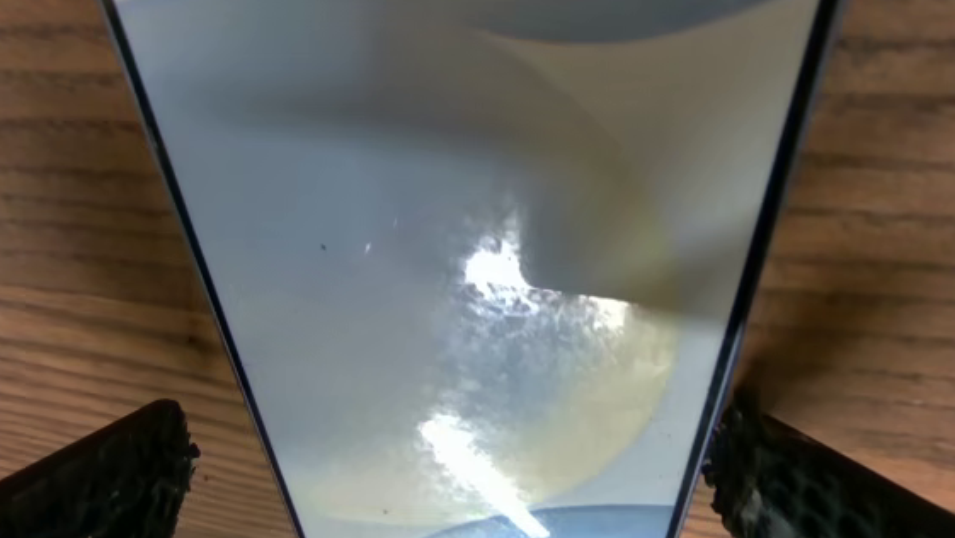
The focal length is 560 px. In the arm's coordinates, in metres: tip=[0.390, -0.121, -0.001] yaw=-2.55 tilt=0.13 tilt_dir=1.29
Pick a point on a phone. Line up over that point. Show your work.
Phone: at (462, 220)
Spot straight below the gripper: (456, 433)
Gap right in the picture ≈ 0.000 m
Gap up in the picture ≈ 0.042 m
Picture right, in the arm's axes = (cos(yaw), sin(yaw)) = (cos(-2.55), sin(-2.55)) = (-0.830, -0.558)
Picture up, in the arm's axes = (-sin(yaw), cos(yaw)) = (0.558, -0.830)
Move = gap right × picture right + gap up × picture up = 0.000 × (-0.830, -0.558) + 0.042 × (0.558, -0.830) = (0.023, -0.035) m
Goal = tip + move = (0.390, -0.121) + (0.023, -0.035) = (0.413, -0.156) m
Distance to move = √(0.023² + (-0.035)²) = 0.042 m
Lined up already (within 0.02 m)? 0.042 ≥ 0.02, so no
